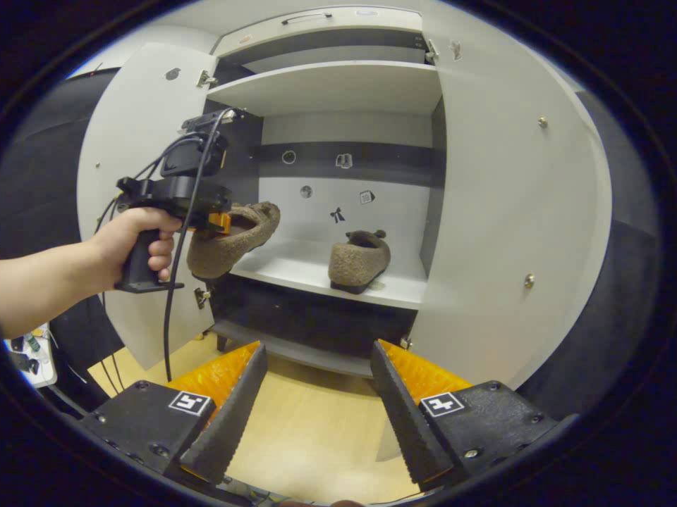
Does the photo show a matching slipper? Return a boolean.
=> True
Is distance camera to point column 156, row 125 smaller than 0.1m? Return a boolean.
=> False
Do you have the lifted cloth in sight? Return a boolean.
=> False
